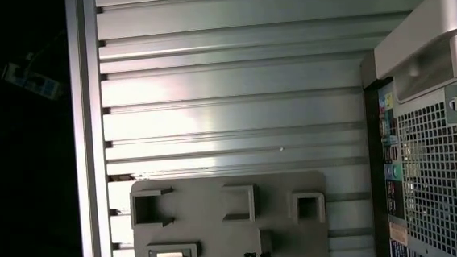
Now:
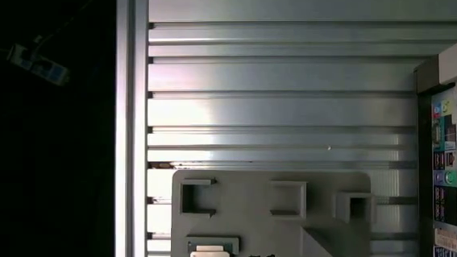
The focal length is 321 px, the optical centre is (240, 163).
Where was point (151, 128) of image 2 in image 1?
[109, 142]
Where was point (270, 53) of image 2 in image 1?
[218, 60]
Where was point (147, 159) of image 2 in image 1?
[107, 173]
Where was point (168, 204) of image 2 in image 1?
[129, 215]
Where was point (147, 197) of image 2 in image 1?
[110, 210]
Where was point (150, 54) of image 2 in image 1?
[102, 71]
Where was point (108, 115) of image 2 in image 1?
hidden
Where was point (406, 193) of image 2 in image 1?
[360, 189]
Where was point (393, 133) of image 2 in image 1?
[345, 130]
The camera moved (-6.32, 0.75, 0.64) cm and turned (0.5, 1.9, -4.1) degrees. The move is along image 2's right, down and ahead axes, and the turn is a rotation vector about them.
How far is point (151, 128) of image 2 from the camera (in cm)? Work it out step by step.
Same point in image 1: (109, 142)
Lens distortion: small
Without the rotation = (109, 142) rotated by (-0.5, -1.9, 4.1) degrees = (98, 135)
Disparity in x = 98 - 151 = -53 px
Pixels from centre = 98 - 240 = -142 px
Depth = (focal length * move right - pixels from centre * move ahead) / disparity = (321 * (-6.32) - (-142) * 0.64) / (-53) = (-2028.72 - (-90.88)) / (-53) = -1937.84 / (-53) = 36.6 cm
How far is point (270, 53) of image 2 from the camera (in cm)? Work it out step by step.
Same point in image 1: (218, 60)
Lens distortion: small
Without the rotation = (218, 60) rotated by (-0.5, -1.9, 4.1) degrees = (215, 61)
Disparity in x = 215 - 270 = -55 px
Pixels from centre = 215 - 240 = -25 px
Depth = (focal length * move right - pixels from centre * move ahead) / disparity = (321 * (-6.32) - (-25) * 0.64) / (-55) = (-2028.72 - (-16)) / (-55) = -2012.72 / (-55) = 36.6 cm
